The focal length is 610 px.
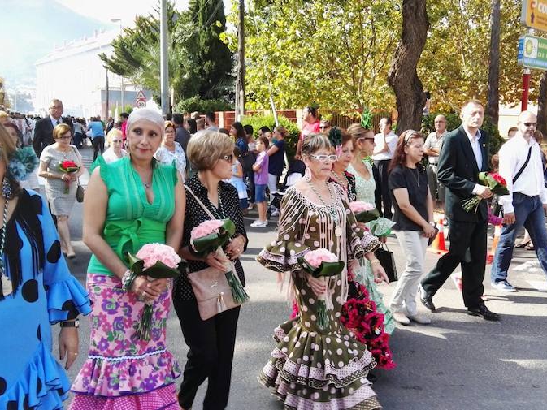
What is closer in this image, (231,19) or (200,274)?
(200,274)

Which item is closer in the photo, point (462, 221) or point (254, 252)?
point (462, 221)

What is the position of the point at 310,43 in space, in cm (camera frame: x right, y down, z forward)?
(114, -492, 1853)

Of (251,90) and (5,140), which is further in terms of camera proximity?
(251,90)

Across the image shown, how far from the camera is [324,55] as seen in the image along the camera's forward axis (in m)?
18.6

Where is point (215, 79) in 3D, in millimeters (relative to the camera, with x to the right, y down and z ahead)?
(-3778, -8258, 40044)

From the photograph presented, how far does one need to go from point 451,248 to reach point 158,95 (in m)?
37.4

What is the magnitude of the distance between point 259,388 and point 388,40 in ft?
52.7

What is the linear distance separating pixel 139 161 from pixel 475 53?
2371 centimetres

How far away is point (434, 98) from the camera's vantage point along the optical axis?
25102mm

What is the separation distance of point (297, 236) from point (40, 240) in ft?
5.77

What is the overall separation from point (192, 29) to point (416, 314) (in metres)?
36.1

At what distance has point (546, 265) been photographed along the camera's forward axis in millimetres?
6875

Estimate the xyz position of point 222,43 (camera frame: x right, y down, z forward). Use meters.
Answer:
(-3.30, -10.43, 39.38)

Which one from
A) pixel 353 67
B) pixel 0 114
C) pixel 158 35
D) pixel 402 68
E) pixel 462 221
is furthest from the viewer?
pixel 158 35

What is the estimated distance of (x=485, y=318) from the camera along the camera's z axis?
6.13m

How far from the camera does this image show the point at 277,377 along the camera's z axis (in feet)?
13.8

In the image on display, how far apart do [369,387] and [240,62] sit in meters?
18.1

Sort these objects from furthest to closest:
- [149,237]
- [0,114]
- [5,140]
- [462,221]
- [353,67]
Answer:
[353,67], [0,114], [462,221], [149,237], [5,140]

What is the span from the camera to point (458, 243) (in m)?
5.99

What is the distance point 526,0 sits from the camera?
1046 centimetres

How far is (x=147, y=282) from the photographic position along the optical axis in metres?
3.01

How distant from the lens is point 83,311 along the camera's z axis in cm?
291
